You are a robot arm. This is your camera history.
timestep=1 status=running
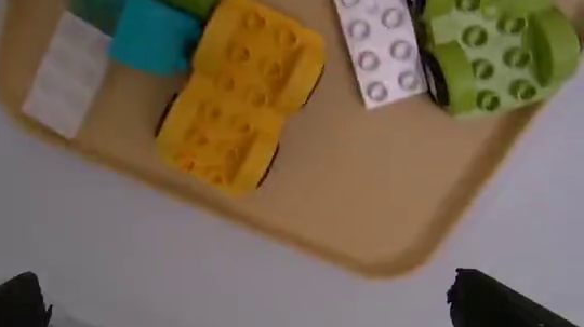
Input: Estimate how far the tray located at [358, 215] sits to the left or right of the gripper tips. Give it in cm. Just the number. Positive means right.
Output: 6.5
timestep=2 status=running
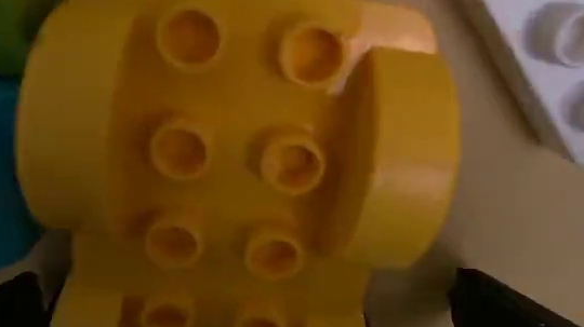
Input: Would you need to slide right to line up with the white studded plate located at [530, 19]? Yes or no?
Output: Yes
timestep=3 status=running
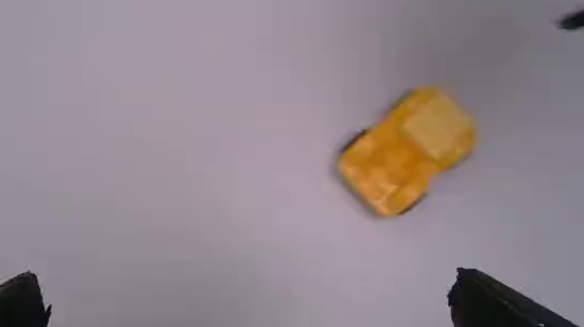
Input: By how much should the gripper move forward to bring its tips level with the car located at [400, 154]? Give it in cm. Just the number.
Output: 18.6
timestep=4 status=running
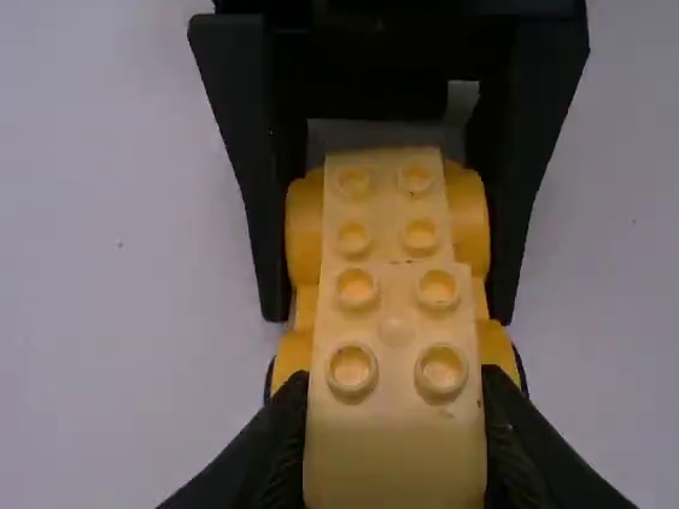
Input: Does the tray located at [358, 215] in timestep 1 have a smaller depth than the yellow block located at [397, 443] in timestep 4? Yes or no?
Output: No
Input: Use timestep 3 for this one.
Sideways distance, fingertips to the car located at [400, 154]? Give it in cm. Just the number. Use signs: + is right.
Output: 10.5
